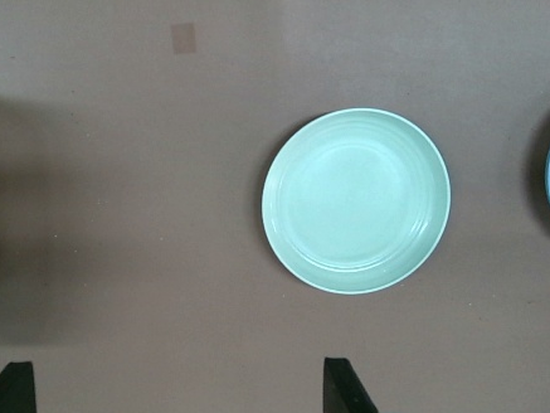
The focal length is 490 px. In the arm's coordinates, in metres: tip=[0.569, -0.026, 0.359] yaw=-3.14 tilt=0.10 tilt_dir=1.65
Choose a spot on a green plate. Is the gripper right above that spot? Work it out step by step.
Green plate: pixel (355, 194)
Going straight down, the gripper lands at: (200, 182)
Error right in the image ≈ 0.165 m
Error up in the image ≈ -0.015 m
Image right, in the arm's axes = (cos(yaw), sin(yaw)) = (cos(-3.14), sin(-3.14)) = (-1.000, -0.002)
Image up, in the arm's axes = (-sin(yaw), cos(yaw)) = (0.002, -1.000)
Move = error right × image right + error up × image up = 0.165 × (-1.000, -0.002) + (-0.015) × (0.002, -1.000) = (-0.165, 0.015) m
New position = tip + move = (0.569, -0.026) + (-0.165, 0.015) = (0.404, -0.011) m
Length of the move = √((-0.165)² + 0.015²) = 0.166 m
Lined up (within 0.02 m)? 0.166 ≥ 0.02, so no
